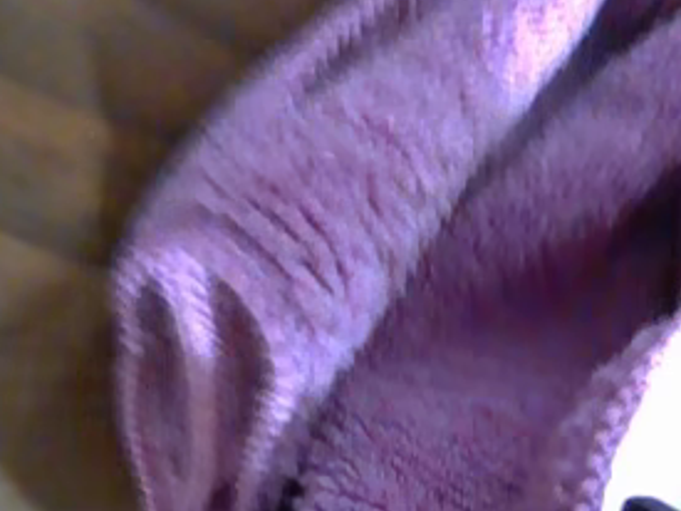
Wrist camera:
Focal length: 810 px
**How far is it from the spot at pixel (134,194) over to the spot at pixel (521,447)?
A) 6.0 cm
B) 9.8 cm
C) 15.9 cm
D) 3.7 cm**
A)

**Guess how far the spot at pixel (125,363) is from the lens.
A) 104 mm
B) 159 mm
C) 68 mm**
A)

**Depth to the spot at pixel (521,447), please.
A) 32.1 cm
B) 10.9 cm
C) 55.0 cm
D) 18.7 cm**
B)

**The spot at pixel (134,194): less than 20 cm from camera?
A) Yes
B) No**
A)

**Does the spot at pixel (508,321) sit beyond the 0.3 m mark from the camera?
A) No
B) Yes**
A)

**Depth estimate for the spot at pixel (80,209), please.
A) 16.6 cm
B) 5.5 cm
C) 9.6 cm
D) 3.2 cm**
C)

